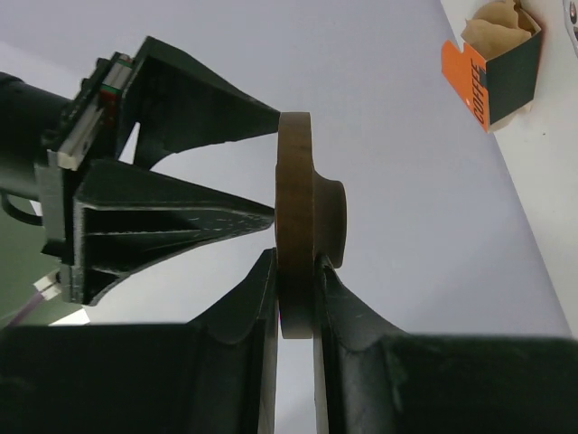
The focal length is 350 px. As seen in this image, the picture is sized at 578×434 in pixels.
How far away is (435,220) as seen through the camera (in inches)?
24.60

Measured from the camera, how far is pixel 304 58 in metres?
0.62

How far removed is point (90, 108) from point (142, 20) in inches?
22.88

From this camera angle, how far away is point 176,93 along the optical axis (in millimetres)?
197

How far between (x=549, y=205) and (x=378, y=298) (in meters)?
0.32

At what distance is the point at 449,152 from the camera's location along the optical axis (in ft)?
1.97

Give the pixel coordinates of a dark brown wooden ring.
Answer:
(302, 193)

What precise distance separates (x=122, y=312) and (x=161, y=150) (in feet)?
1.94

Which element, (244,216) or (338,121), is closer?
(244,216)

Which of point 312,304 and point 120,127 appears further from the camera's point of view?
point 120,127

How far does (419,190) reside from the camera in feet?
2.04

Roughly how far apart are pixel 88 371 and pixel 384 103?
63.8 centimetres

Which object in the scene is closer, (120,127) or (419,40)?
(120,127)

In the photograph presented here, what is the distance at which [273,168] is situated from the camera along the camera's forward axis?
0.66 m

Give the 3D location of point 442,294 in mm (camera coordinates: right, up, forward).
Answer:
(273, -141, 645)

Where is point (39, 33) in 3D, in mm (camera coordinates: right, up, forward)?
(-476, 343, 654)

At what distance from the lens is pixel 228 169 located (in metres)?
0.67

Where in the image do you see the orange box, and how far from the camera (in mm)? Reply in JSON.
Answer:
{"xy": [479, 73], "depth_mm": 380}

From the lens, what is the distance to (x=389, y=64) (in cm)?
59.5
